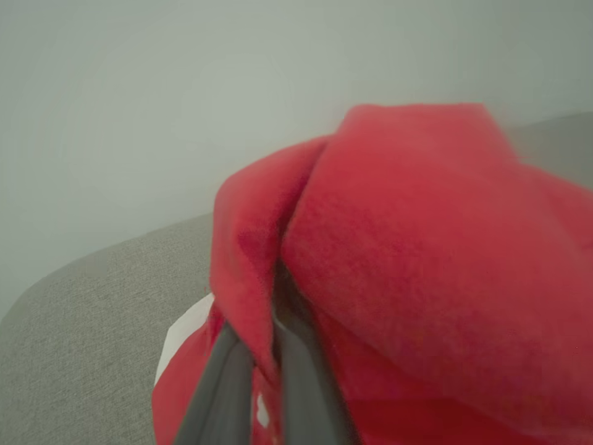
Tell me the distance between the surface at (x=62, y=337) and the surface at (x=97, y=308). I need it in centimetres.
~2.8 centimetres

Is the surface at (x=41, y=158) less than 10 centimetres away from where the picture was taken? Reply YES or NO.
NO

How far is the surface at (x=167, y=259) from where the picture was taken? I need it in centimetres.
I'd estimate 23.4 centimetres.

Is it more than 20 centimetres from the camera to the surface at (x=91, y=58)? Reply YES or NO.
YES

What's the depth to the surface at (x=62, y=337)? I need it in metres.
Roughly 0.182 metres from the viewpoint.

